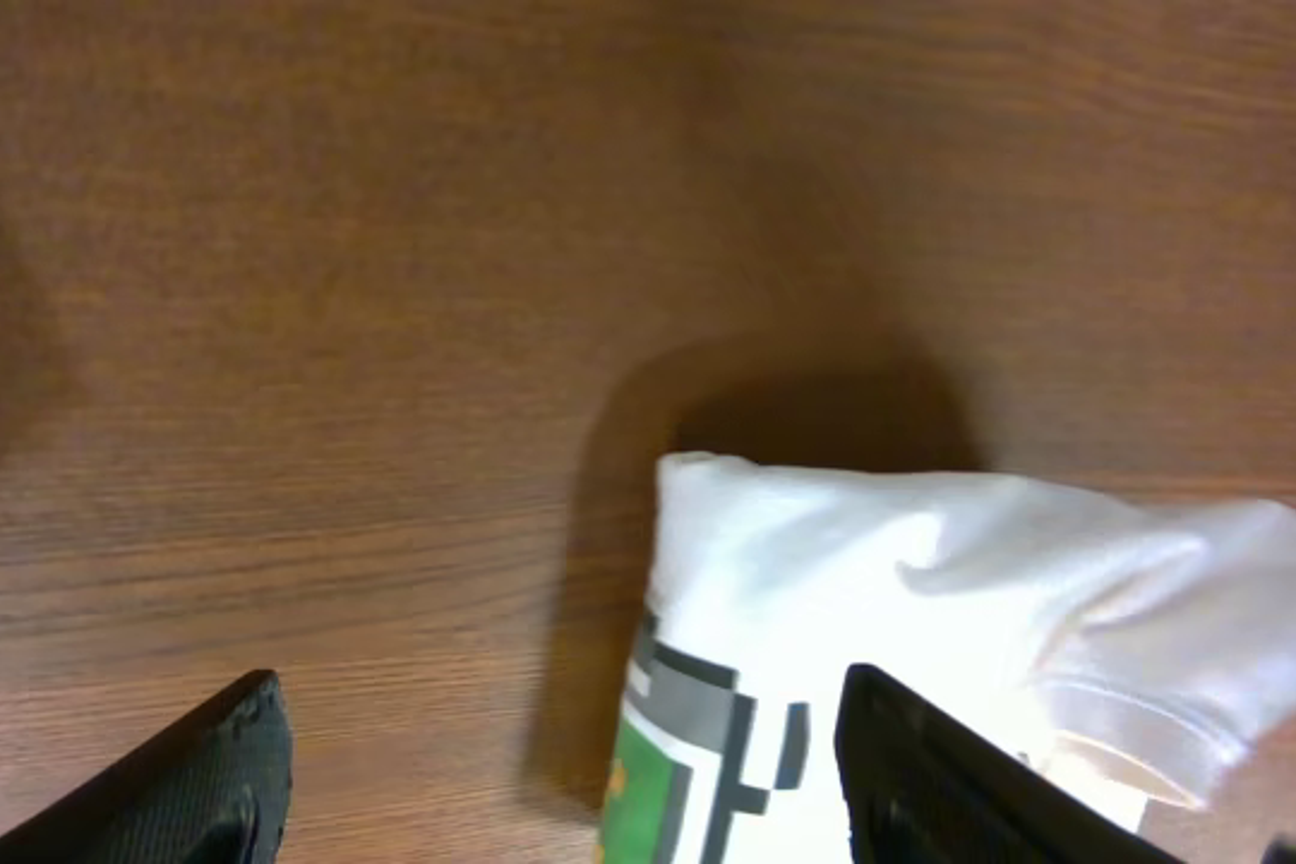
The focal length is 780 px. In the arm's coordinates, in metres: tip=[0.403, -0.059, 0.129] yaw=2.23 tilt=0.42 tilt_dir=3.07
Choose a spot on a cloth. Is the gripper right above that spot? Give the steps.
Cloth: at (1107, 627)
Going straight down, the gripper lands at: (429, 480)
Gap right in the picture ≈ 0.185 m
Gap up in the picture ≈ -0.039 m
Picture right, in the arm's axes = (cos(yaw), sin(yaw)) = (cos(2.23), sin(2.23)) = (-0.612, 0.790)
Picture up, in the arm's axes = (-sin(yaw), cos(yaw)) = (-0.790, -0.612)
Move = gap right · picture right + gap up · picture up = 0.185 · (-0.612, 0.790) + (-0.039) · (-0.790, -0.612) = (-0.082, 0.170) m
New position = tip + move = (0.403, -0.059) + (-0.082, 0.170) = (0.321, 0.111) m
Distance to move = √((-0.082)² + 0.170²) = 0.189 m
Lined up (within 0.02 m)? 0.189 ≥ 0.02, so no
